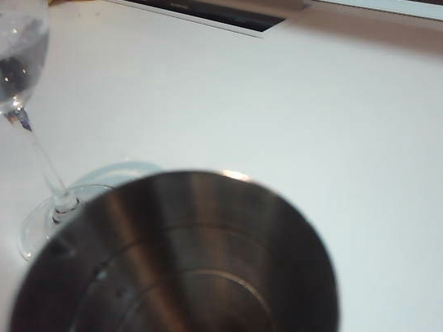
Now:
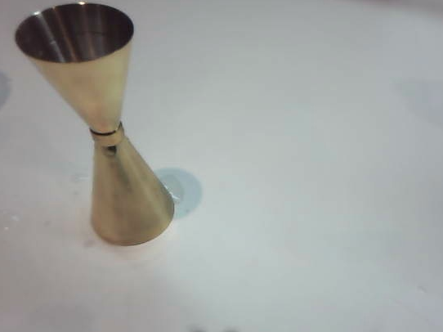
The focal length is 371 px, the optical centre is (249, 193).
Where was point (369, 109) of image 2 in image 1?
out of view
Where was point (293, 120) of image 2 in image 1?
out of view
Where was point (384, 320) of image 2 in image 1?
out of view
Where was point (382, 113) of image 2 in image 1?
out of view
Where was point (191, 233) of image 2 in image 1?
out of view
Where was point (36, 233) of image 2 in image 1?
out of view
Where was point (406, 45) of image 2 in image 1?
out of view
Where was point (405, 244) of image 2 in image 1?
out of view
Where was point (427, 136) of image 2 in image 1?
out of view
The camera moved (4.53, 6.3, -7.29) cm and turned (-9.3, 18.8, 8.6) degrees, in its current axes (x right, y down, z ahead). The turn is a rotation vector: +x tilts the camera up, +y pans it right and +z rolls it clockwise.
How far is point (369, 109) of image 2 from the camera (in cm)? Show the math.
Match in image 1: out of view, so can't triangulate
Estimated depth: about 33.4 cm
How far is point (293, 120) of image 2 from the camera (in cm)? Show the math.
Match in image 1: out of view, so can't triangulate
Estimated depth: about 31.6 cm
